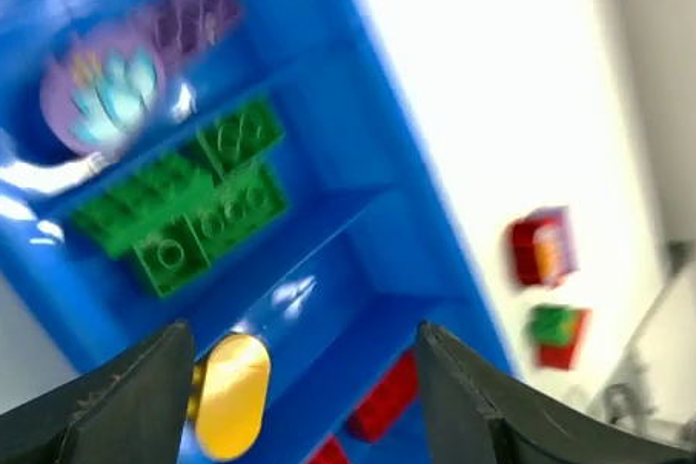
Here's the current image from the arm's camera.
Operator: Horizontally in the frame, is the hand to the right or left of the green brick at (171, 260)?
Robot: right
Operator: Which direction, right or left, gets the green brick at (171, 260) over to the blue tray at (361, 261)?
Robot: right
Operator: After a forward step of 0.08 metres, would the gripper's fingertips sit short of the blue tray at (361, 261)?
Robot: yes
